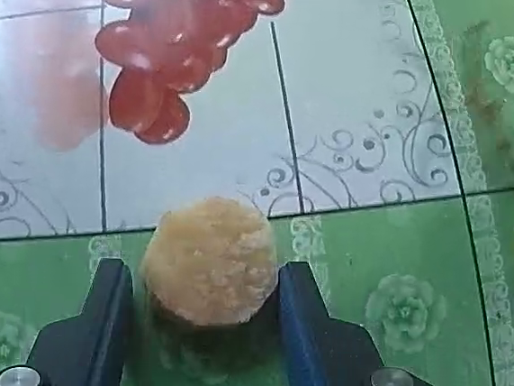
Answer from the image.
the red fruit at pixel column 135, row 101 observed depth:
147 millimetres
